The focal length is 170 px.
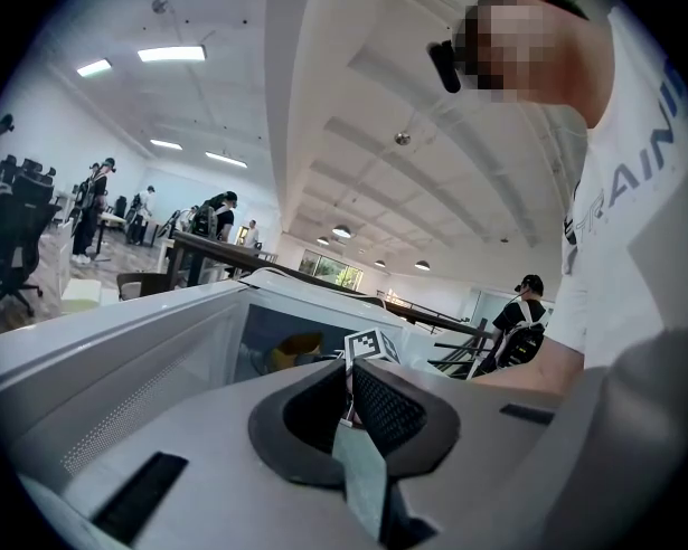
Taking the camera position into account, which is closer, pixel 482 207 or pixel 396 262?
pixel 482 207

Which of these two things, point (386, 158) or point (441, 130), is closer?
point (441, 130)

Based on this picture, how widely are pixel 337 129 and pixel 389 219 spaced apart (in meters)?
3.654

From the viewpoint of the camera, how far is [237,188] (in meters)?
4.424

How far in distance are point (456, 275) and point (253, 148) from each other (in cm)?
752.3

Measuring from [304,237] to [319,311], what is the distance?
6.536 meters

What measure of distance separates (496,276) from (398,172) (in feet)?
13.601

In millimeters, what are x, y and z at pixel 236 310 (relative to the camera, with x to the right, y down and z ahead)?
(-167, 55, 236)

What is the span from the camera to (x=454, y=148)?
217.6cm

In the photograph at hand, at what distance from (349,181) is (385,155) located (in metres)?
1.620

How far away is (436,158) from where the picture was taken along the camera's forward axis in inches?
102.62

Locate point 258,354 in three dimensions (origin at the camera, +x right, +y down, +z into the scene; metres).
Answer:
(-0.228, 0.214, 0.401)

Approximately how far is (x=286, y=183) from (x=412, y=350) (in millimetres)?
2993

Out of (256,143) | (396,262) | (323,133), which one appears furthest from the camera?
(396,262)

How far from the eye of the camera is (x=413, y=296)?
617.7cm

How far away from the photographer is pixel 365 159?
3.442 metres

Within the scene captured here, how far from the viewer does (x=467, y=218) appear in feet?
12.867

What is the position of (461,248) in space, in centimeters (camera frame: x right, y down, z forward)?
(416.9, -94.6, 523.6)

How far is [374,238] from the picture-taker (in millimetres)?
6725

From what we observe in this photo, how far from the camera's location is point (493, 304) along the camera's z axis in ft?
15.925

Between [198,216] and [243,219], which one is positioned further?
[243,219]

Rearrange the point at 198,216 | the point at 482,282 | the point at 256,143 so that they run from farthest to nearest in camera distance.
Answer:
the point at 482,282 > the point at 256,143 > the point at 198,216

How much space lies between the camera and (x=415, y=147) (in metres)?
2.572
